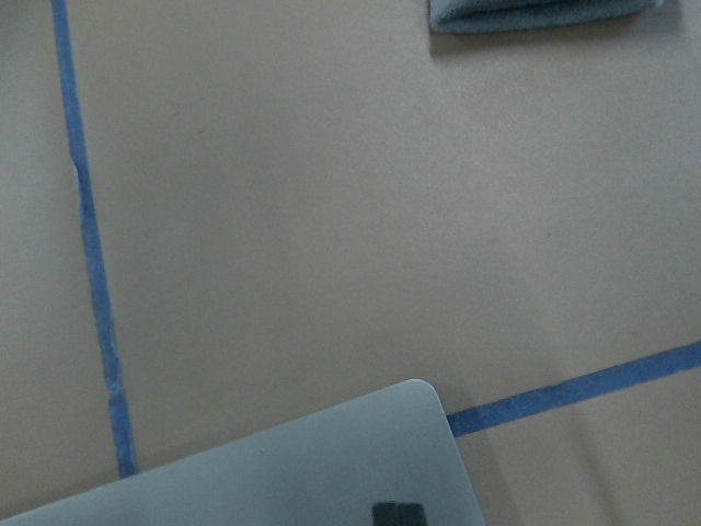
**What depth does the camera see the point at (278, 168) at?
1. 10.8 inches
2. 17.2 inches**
1

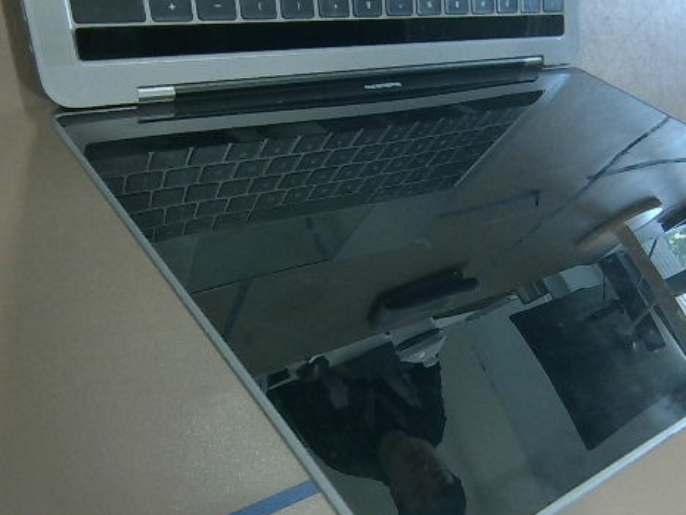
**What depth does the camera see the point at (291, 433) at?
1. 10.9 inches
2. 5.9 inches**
2

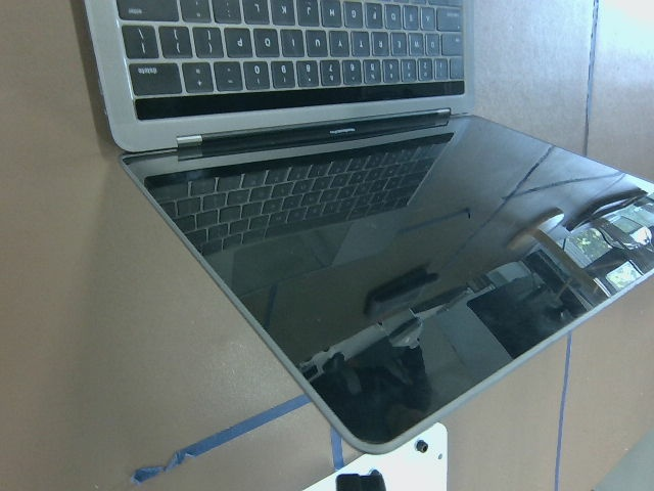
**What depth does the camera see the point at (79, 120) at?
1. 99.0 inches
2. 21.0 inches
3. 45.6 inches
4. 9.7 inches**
4

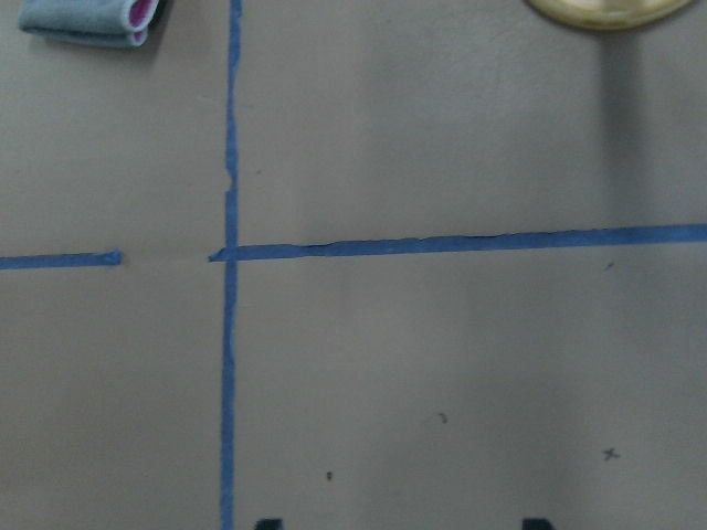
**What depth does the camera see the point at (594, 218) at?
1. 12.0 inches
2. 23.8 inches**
1

